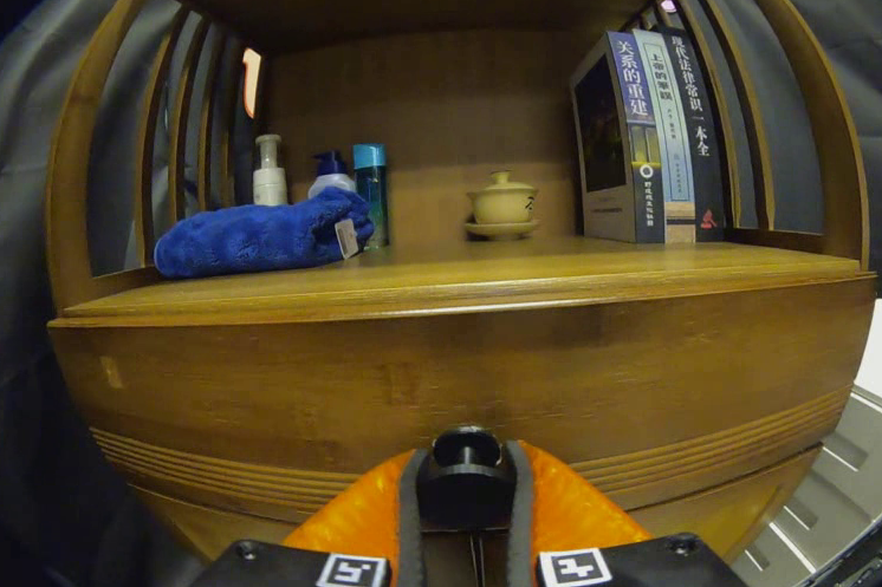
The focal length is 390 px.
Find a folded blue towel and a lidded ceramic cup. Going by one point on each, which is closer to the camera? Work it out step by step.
Folded blue towel: at (257, 236), depth ≈ 29.1 cm
Lidded ceramic cup: at (501, 206), depth ≈ 45.5 cm
Compare the depths: 29.1 < 45.5
Closer: folded blue towel
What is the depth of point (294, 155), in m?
0.528
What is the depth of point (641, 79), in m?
0.304
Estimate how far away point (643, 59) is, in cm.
29.7
